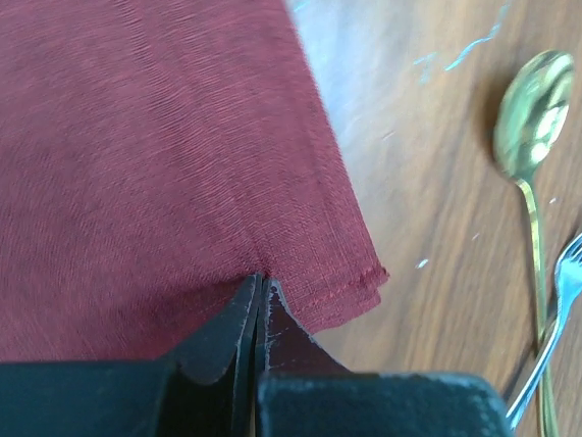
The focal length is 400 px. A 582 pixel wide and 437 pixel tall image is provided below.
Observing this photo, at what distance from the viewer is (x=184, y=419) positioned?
0.043 metres

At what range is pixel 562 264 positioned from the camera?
20.3 cm

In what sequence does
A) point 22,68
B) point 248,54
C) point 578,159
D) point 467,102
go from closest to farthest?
point 22,68, point 248,54, point 467,102, point 578,159

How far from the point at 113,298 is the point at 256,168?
68 mm

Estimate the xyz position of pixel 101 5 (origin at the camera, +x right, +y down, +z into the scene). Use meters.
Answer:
(-0.059, -0.066, 0.122)

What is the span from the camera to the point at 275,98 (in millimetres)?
144

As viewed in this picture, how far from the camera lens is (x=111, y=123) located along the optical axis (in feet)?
0.420

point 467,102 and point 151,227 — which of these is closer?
point 151,227

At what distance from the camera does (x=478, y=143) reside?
0.584ft

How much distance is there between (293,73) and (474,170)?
0.094 m

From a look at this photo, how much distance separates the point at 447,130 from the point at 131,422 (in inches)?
6.74

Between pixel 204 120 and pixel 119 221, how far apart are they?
0.045 metres

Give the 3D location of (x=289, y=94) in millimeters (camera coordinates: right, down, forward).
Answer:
(0, -46, 146)

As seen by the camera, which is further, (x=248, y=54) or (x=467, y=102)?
(x=467, y=102)

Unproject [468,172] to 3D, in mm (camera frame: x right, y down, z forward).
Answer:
(79, -21, 178)

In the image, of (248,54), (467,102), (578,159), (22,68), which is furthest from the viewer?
(578,159)

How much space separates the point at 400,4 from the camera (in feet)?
0.512

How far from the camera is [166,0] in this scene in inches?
5.06

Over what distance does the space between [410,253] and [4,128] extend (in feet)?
0.515

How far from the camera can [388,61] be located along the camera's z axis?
15.8 cm

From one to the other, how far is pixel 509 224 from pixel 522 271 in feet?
0.088

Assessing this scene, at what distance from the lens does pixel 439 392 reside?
32mm

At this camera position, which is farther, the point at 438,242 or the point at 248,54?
the point at 438,242
